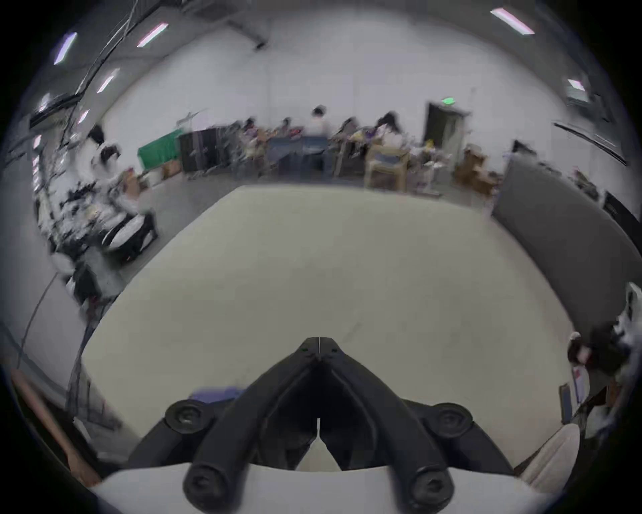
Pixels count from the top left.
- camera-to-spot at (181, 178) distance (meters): 4.50
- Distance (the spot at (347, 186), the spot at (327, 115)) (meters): 3.32
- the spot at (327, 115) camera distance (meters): 4.47
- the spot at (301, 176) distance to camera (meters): 3.40
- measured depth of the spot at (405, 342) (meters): 0.39
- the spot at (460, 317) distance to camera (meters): 0.43
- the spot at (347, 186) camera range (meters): 2.90
